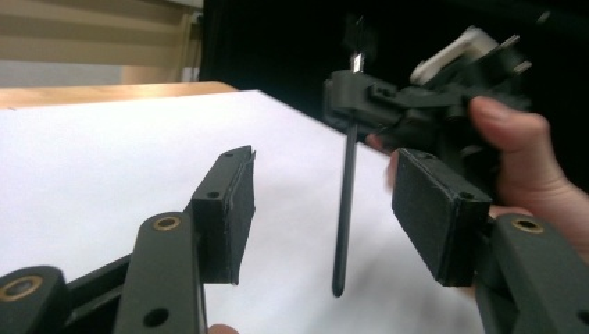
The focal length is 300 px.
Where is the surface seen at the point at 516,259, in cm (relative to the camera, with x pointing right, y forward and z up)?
(4.3, 5.9, -1.8)

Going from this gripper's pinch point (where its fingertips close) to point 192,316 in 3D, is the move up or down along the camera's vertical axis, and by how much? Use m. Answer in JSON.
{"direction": "down", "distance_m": 0.022}

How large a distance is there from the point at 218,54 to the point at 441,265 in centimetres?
155.2

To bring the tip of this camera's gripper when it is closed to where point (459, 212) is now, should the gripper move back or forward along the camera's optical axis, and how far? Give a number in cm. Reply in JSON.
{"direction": "back", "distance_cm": 3.6}

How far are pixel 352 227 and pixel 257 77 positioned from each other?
117.7cm

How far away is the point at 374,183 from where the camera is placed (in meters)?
0.419

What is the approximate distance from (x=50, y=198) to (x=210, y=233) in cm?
21.7

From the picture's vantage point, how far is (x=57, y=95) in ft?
1.302

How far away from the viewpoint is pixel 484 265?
0.239 feet

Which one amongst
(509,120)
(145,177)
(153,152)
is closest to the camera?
(509,120)

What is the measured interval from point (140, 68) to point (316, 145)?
192.7 cm

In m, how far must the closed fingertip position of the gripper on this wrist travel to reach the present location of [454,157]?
0.118

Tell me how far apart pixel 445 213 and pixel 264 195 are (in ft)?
0.810

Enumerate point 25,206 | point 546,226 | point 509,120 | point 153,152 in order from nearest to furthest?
point 546,226, point 509,120, point 25,206, point 153,152

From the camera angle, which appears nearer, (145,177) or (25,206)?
(25,206)

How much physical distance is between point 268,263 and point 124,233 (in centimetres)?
10.9

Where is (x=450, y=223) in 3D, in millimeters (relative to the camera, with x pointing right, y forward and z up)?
(40, 77, -14)

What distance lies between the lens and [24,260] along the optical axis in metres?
0.178

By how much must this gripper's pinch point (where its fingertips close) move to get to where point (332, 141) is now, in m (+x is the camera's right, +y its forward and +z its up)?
(0.053, 0.388, 0.045)

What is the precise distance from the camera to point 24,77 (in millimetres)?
1757

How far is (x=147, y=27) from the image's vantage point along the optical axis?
1.568m

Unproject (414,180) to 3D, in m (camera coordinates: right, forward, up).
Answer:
(0.038, 0.096, -0.004)

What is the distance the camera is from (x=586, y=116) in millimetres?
802

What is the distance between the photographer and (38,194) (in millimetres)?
223

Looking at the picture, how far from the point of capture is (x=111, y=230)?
0.216 metres

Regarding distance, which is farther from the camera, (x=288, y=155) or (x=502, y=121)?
(x=288, y=155)

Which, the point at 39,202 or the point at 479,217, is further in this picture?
the point at 39,202
